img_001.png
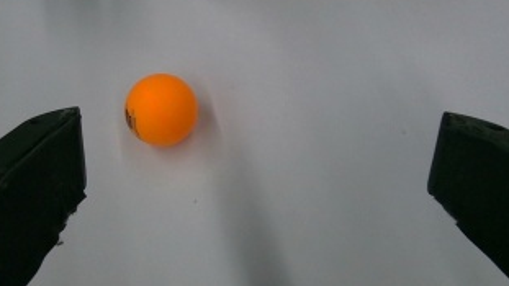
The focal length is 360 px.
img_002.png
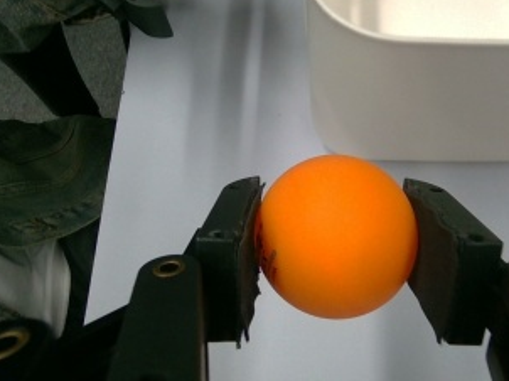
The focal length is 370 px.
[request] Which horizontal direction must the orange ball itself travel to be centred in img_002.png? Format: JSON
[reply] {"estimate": "left"}
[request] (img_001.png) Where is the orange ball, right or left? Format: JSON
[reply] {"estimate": "left"}
